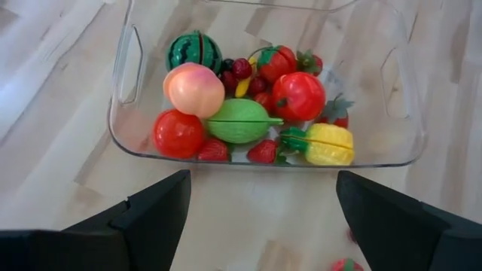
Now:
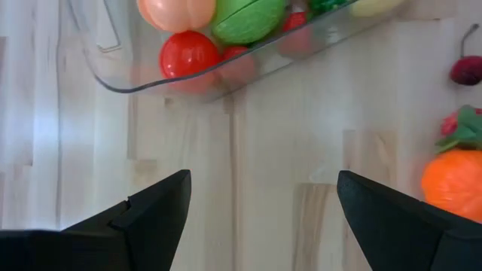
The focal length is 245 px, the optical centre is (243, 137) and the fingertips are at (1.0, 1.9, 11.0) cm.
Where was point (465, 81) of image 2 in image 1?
[353, 241]
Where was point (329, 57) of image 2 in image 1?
[280, 179]
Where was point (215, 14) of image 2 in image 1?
[215, 114]
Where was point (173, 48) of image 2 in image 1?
[171, 118]
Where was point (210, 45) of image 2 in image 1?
[200, 130]
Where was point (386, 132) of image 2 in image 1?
[296, 253]
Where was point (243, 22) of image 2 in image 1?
[233, 130]
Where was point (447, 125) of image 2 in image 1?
[336, 267]
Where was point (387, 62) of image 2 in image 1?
[315, 203]
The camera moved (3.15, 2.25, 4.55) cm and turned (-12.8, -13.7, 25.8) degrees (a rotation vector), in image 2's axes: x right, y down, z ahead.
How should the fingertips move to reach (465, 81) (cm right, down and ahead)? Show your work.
Same point in image 1: (353, 241)
Lens distortion: small
Corrected for the turn = (353, 241) rotated by (12.8, 13.7, -25.8) degrees = (453, 117)
Disparity in y = 117 − 81 = 36 px
Pixels from centre = 117 − 137 = -20 px
Depth = (focal length × move down − pixels from centre × move ahead) ÷ disparity = (245 × 2.25 − (-20) × 4.55) ÷ 36 = (551.25 − (-91)) ÷ 36 = 642.25 ÷ 36 = 17.8 cm
Right of the camera ≈ 16.4 cm
Down from the camera ≈ -4.2 cm
From the fingertips = (right, down, depth) − fingertips = (16.4, -4.2, 17.8) − (1.0, 1.9, 11.0) = (15.4, -6.1, 6.8) cm
Would closing now pinch that exact spot? no
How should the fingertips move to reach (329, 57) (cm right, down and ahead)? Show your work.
Same point in image 1: (280, 179)
Lens distortion: small
Corrected for the turn = (280, 179) rotated by (12.8, 13.7, -25.8) degrees = (345, 91)
Disparity in y = 91 − 57 = 34 px
Pixels from centre = 91 − 137 = -46 px
Depth = (focal length × move down − pixels from centre × move ahead) ÷ disparity = (245 × 2.25 − (-46) × 4.55) ÷ 34 = (551.25 − (-209.3)) ÷ 34 = 760.55 ÷ 34 = 22.4 cm
Right of the camera ≈ 8.0 cm
Down from the camera ≈ -7.4 cm
From the fingertips = (right, down, depth) − fingertips = (8.0, -7.4, 22.4) − (1.0, 1.9, 11.0) = (7.0, -9.3, 11.4) cm
Would closing now pinch that exact spot? no
